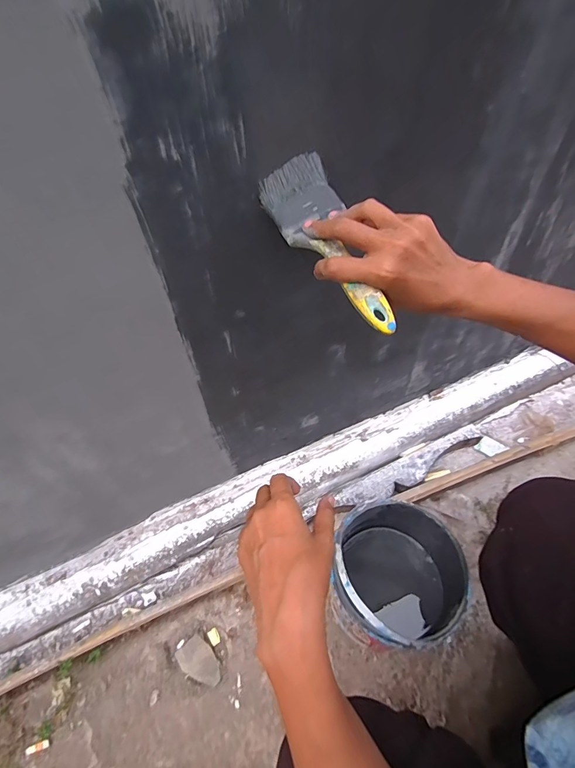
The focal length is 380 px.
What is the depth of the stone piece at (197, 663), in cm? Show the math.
Edges: (184, 643), (218, 684)
Real span parallel to the image plane ≈ 8.6 cm
Span in the image = sqrt((218 - 184)^2 + (684 - 643)^2) = 53 px
Depth = focal length * real span / span in the image = 380 * 8.6 / 53 = 61.7 cm
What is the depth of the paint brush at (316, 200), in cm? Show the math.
Edges: (294, 157), (388, 335)
Real span parallel to the image plane ≈ 18.0 cm
Span in the image = sqrt((388 - 294)^2 + (335 - 157)^2) = 201 px
Depth = focal length * real span / span in the image = 380 * 18.0 / 201 = 34.0 cm
